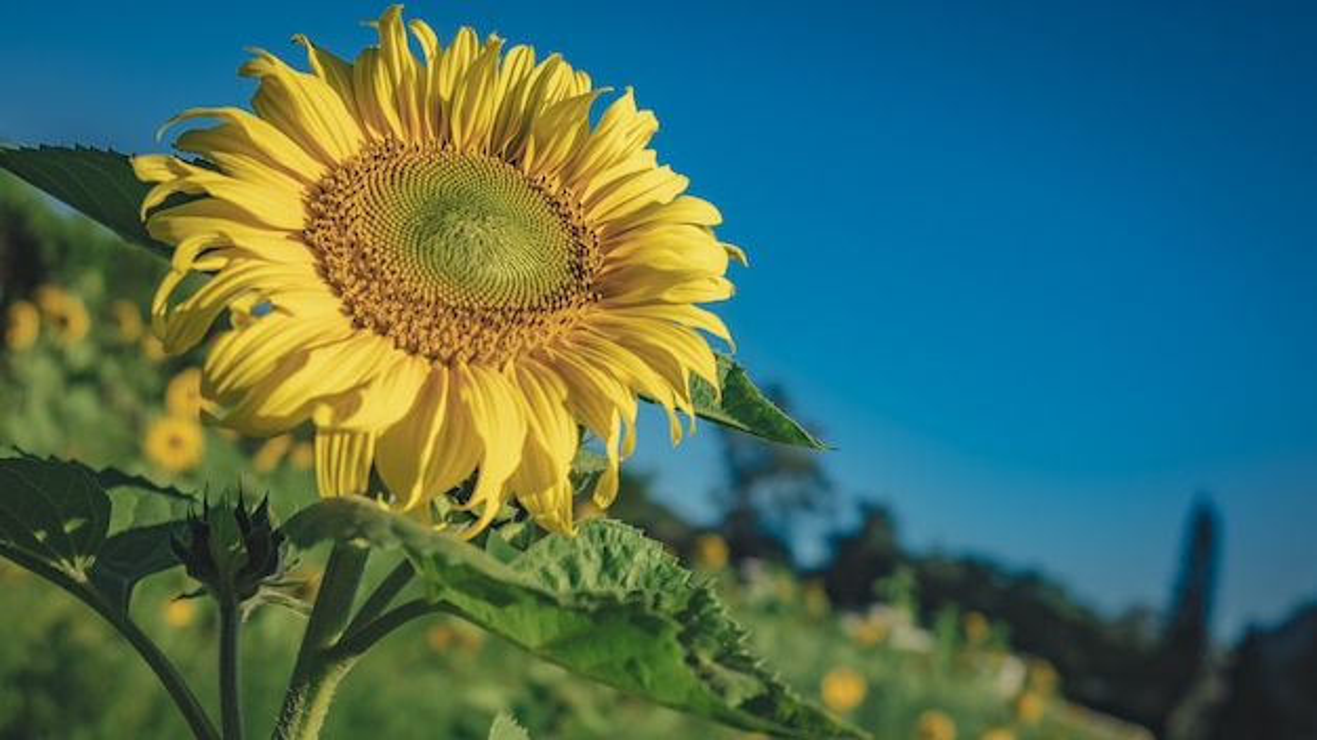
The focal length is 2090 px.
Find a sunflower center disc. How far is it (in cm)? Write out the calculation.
Location: (451, 251)
Edge pixels: (308, 209), (596, 297)
Size in pixels = √((596 − 308)² + (297 − 209)²) = 301 px
Real size ≈ 9.2 cm
Depth = focal length × real size / size in pixels = 2090 × 9.2 / 301 = 63.9 cm
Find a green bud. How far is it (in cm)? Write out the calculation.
Location: (232, 549)
Edge pixels: (171, 537), (282, 564)
Size in pixels = √((282 − 171)² + (564 − 537)²) = 114 px
Real size ≈ 3.3 cm
Depth = focal length × real size / size in pixels = 2090 × 3.3 / 114 = 60.5 cm
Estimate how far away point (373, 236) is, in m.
0.627
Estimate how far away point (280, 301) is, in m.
0.597
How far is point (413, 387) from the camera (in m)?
0.600
